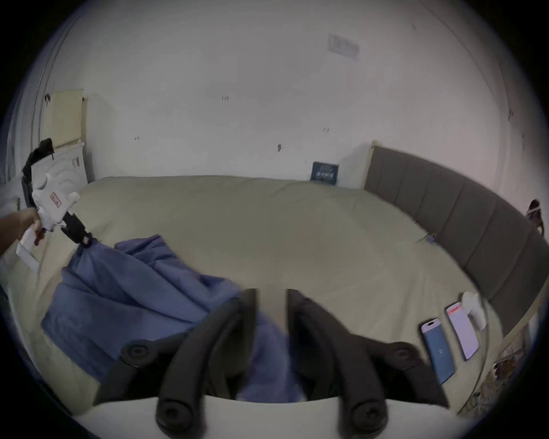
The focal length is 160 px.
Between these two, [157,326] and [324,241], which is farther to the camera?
[324,241]

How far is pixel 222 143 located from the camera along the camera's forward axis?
84.6 cm

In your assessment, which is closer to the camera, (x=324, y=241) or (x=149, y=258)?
(x=149, y=258)

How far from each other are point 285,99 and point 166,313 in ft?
3.35

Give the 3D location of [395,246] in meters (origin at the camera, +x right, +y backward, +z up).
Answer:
(0.344, -0.378, -0.076)

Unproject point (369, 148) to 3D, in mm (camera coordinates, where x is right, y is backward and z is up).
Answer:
(620, -887, 469)

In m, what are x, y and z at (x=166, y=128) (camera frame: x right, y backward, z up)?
(-0.658, -0.745, 0.559)

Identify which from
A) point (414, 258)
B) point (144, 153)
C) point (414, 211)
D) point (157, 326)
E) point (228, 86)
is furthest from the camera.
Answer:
point (144, 153)

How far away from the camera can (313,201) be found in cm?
62.2

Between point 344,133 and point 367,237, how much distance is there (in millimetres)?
761

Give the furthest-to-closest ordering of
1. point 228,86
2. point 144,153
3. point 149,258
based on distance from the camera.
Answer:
point 144,153, point 228,86, point 149,258

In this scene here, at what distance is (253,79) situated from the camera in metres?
0.68

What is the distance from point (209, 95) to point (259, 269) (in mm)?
950

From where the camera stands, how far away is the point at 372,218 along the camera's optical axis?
52.4cm

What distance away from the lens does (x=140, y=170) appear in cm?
84.1

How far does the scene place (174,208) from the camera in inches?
19.41

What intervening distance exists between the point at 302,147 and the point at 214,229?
74.8 centimetres

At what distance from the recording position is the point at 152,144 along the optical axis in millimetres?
775

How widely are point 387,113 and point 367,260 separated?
110.4 cm

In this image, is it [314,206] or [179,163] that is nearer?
[314,206]

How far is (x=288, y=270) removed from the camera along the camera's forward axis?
0.31m

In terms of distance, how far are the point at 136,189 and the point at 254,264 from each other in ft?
2.67

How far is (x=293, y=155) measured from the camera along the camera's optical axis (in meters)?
0.92
